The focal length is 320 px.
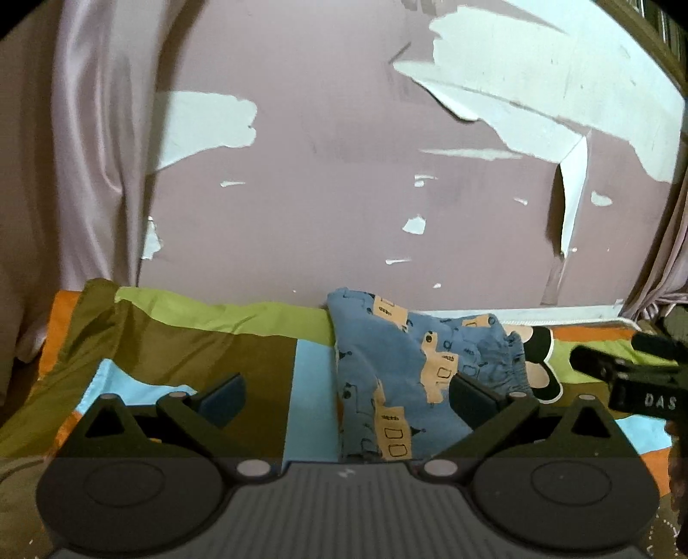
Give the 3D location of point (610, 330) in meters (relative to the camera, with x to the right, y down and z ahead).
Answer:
(0.455, 0.056, 0.413)

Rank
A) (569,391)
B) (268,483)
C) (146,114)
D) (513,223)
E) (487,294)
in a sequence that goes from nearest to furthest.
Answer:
1. (268,483)
2. (146,114)
3. (569,391)
4. (513,223)
5. (487,294)

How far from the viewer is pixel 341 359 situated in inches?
10.67

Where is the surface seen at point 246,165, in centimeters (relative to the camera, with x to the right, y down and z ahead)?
(-10.9, -14.3, 31.3)

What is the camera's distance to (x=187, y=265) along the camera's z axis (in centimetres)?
36.5

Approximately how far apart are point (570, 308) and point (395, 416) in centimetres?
46.0

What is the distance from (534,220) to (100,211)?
0.546m

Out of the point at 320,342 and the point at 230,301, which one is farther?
the point at 230,301

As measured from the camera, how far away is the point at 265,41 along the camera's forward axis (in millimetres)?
239

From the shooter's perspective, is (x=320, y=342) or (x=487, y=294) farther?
(x=487, y=294)

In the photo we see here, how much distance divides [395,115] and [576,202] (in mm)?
309

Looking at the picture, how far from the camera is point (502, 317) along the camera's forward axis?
47.0 centimetres

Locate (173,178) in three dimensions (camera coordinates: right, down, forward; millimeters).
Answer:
(-195, -135, 304)

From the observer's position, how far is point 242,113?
0.280 m

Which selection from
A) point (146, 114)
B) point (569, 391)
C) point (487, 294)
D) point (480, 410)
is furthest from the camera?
point (487, 294)

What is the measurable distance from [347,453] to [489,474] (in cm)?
17.7

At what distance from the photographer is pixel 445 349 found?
1.040 feet

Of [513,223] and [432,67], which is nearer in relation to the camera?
[432,67]

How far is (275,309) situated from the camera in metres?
0.349

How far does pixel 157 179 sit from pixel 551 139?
0.496 meters

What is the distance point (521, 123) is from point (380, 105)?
0.607 feet

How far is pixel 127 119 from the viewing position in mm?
214

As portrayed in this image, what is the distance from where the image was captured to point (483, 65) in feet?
0.891
